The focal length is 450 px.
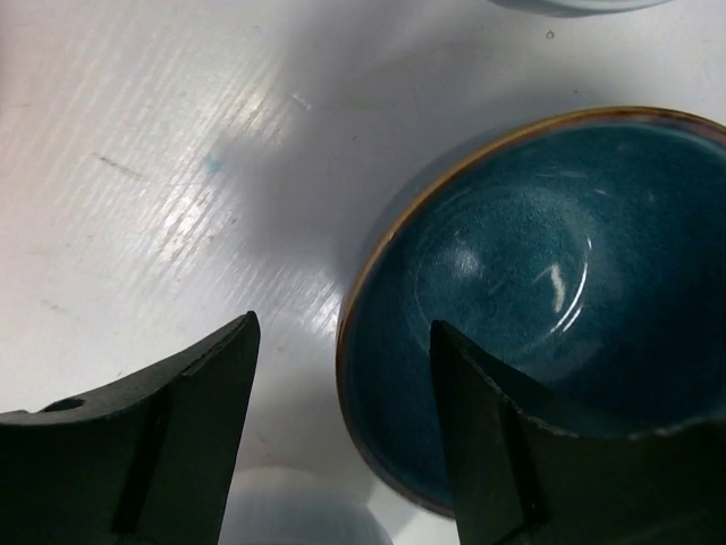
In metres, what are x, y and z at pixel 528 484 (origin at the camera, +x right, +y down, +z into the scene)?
(0.023, 0.029, 0.062)

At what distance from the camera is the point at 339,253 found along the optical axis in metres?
0.179

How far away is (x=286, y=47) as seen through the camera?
5.84 inches

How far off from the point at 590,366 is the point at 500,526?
0.415 feet

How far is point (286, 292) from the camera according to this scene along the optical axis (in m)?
0.183

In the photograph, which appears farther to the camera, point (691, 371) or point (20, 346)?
point (20, 346)

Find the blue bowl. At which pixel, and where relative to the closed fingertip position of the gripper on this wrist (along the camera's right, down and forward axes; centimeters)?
(545, 274), offset (8.1, -1.8, 3.1)

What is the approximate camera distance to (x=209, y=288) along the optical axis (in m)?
0.179

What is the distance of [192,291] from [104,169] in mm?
54

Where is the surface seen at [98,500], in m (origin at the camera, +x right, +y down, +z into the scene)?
(-0.037, 0.032, 0.062)

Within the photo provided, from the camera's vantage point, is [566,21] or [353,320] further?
[566,21]

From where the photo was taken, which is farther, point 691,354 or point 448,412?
point 691,354

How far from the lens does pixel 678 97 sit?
0.168 metres

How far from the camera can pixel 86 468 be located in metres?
0.057

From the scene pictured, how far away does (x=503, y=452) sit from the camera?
0.235ft

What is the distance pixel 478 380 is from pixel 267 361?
0.123 meters

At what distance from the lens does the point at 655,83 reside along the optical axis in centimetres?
16.5

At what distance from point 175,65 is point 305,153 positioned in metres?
0.051
